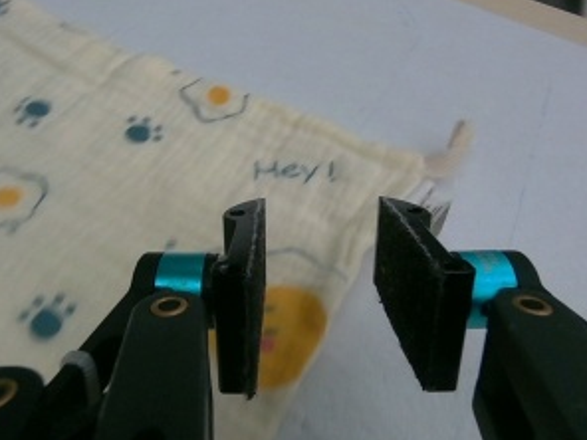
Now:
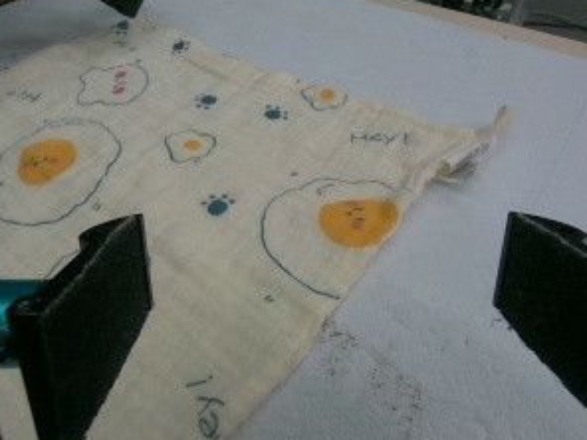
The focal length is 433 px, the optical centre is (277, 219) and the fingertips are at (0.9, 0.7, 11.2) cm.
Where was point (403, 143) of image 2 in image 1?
[328, 180]
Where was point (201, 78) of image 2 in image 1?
[26, 67]
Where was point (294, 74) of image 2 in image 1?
[170, 59]
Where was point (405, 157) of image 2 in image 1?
[332, 206]
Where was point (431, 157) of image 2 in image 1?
[368, 207]
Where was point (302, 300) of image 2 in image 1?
out of view
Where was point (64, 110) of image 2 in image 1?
out of view
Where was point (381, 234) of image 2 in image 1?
[303, 359]
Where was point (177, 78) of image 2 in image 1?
out of view
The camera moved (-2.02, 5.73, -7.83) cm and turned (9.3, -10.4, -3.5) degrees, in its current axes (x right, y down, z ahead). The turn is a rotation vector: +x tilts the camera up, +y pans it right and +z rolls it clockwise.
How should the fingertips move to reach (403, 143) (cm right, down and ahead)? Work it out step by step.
Match in image 1: (328, 180)
Lens distortion: small
With the camera's turn undone = (328, 180) rotated by (-9.3, 10.4, 3.5) degrees = (411, 256)
Disparity in y = 256 - 143 = 113 px
Pixels from centre = 256 - 219 = 37 px
Depth = (focal length × move down - pixels from centre × move ahead) / disparity = (433 × 5.73 - 37 × (-7.83)) / 113 = (2481.09 - (-289.71)) / 113 = 2770.8 / 113 = 24.5 cm
Right of the camera = (x - centre x) × depth / focal length = (403 - 277) × 24.5 / 433 = 7.1 cm
Down from the camera = (y - centre y) × depth / focal length = (143 - 219) × 24.5 / 433 = -4.3 cm
Offset = (right, down, depth) - fingertips = (7.1, -4.3, 24.5) - (0.9, 0.7, 11.2) = (6.2, -5.0, 13.3) cm
Would the fingertips close on that exact spot? no
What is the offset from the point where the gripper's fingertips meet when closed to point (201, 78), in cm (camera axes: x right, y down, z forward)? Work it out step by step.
Match in image 1: (26, 67)
Lens distortion: small
With the camera's turn undone = (26, 67) rotated by (-9.3, 10.4, 3.5) degrees = (136, 140)
Disparity in x = 136 - 201 = -65 px
Pixels from centre = 136 - 277 = -141 px
Depth = (focal length × move right - pixels from centre × move ahead) / disparity = (433 × (-2.02) - (-141) × (-7.83)) / (-65) = (-874.66 - 1104.03) / (-65) = -1978.69 / (-65) = 30.4 cm
Right of the camera = (x - centre x) × depth / focal length = (201 - 277) × 30.4 / 433 = -5.3 cm
Down from the camera = (y - centre y) × depth / focal length = (78 - 219) × 30.4 / 433 = -9.9 cm
Offset = (right, down, depth) - fingertips = (-5.3, -9.9, 30.4) - (0.9, 0.7, 11.2) = (-6.2, -10.6, 19.2) cm
Would the fingertips close on that exact spot? no
